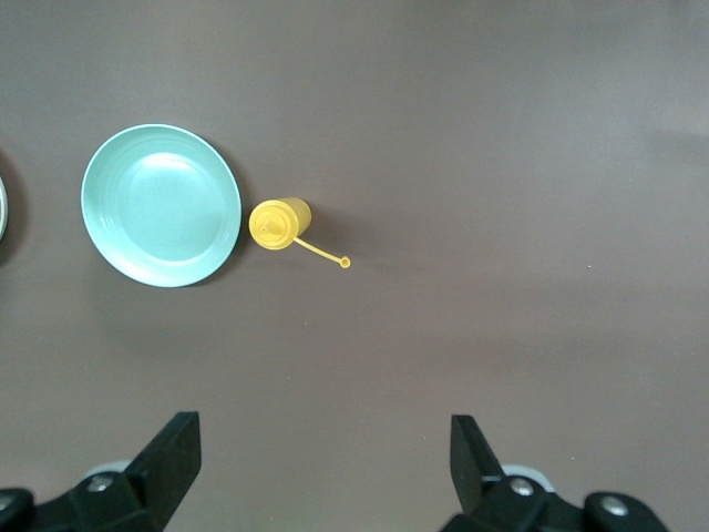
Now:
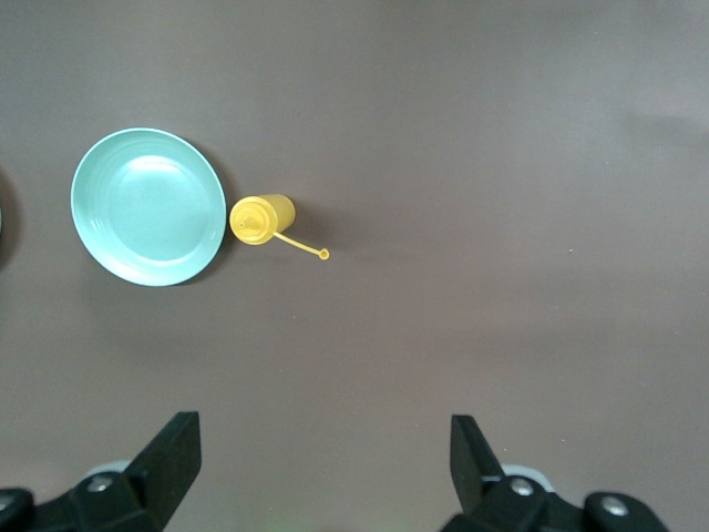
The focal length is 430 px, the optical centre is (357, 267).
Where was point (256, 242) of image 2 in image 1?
[275, 247]
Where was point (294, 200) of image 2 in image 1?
[310, 203]
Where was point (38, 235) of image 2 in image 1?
[45, 230]
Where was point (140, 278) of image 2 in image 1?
[149, 279]
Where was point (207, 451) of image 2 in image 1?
[210, 456]
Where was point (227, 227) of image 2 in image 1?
[243, 230]
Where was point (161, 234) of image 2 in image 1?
[172, 233]
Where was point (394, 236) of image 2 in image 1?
[412, 245]
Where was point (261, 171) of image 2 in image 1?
[279, 173]
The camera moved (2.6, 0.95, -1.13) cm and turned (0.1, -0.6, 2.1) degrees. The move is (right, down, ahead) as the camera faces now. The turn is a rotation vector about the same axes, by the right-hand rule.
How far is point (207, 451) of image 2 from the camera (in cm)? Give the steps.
In image 1: (210, 456)
Lens distortion: small
Corrected for the turn = (210, 456) rotated by (-0.1, 0.6, -2.1) degrees = (222, 461)
Disparity in x = 222 − 207 = 15 px
Pixels from centre = 222 − 357 = -135 px
Depth = (focal length × move right − pixels from centre × move ahead) ÷ disparity = (430 × 2.6 − (-135) × (-1.13)) ÷ 15 = (1118 − 152.55) ÷ 15 = 965.45 ÷ 15 = 64.4 cm
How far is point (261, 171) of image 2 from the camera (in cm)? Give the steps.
In image 1: (279, 173)
Lens distortion: small
Corrected for the turn = (279, 173) rotated by (-0.1, 0.6, -2.1) degrees = (280, 177)
Disparity in x = 280 − 261 = 19 px
Pixels from centre = 280 − 357 = -77 px
Depth = (focal length × move right − pixels from centre × move ahead) ÷ disparity = (430 × 2.6 − (-77) × (-1.13)) ÷ 19 = (1118 − 87.01) ÷ 19 = 1030.99 ÷ 19 = 54.3 cm
